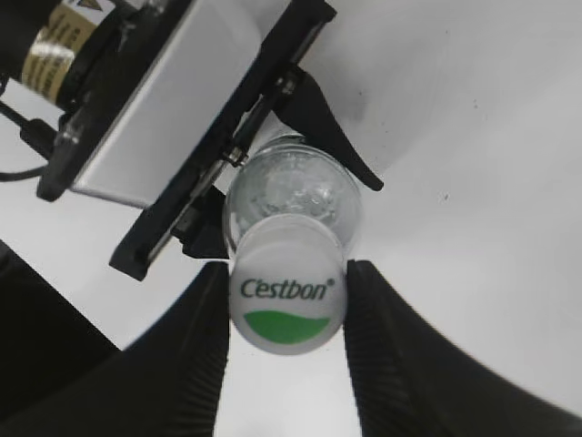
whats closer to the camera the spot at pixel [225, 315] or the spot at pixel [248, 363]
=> the spot at pixel [225, 315]
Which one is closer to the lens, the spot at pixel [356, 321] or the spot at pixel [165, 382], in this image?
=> the spot at pixel [165, 382]
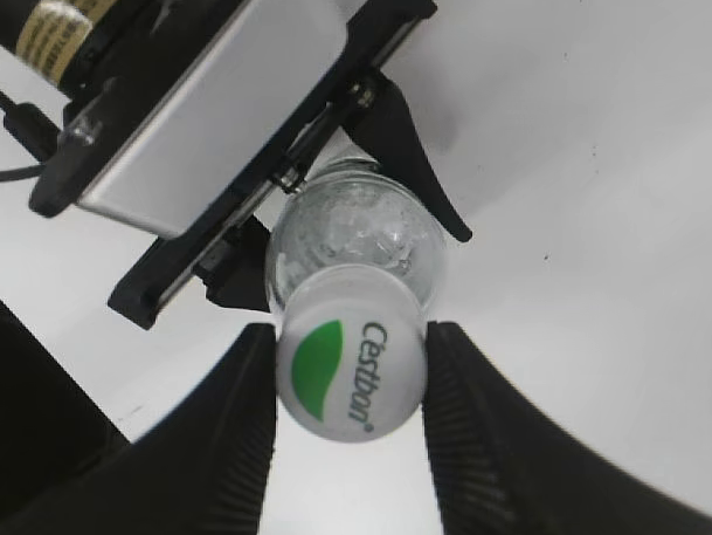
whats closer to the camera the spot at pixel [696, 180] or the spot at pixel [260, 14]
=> the spot at pixel [260, 14]
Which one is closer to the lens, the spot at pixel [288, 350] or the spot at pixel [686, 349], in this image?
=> the spot at pixel [288, 350]
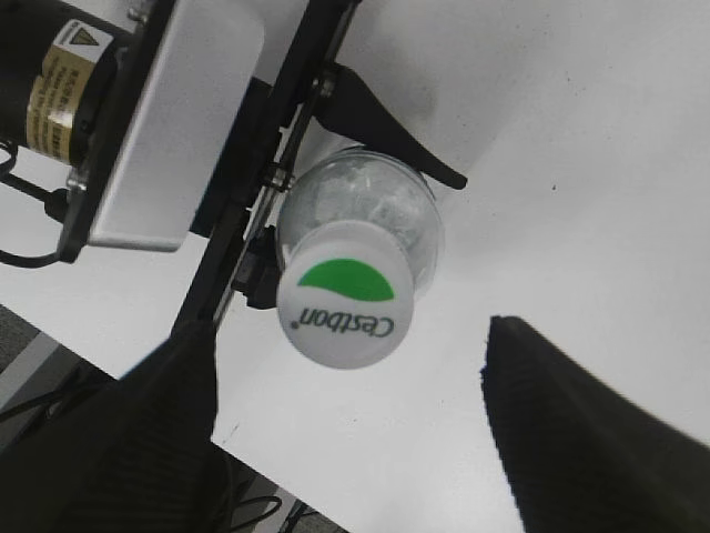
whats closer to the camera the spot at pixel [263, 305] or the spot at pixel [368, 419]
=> the spot at pixel [263, 305]
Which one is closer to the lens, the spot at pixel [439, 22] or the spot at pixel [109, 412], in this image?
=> the spot at pixel [109, 412]
